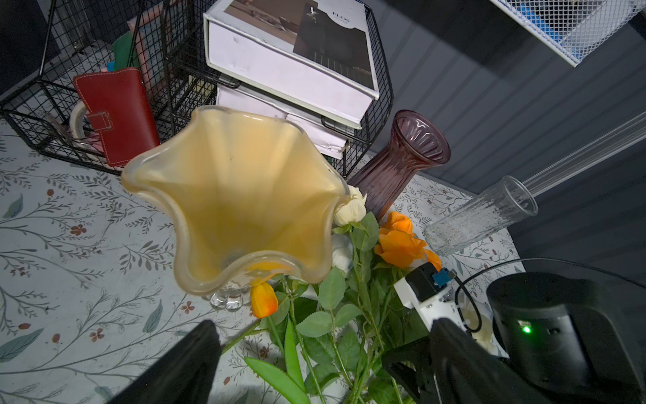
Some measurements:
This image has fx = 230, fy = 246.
Distance from the fingertips to the yellow vase: 17.0 cm.
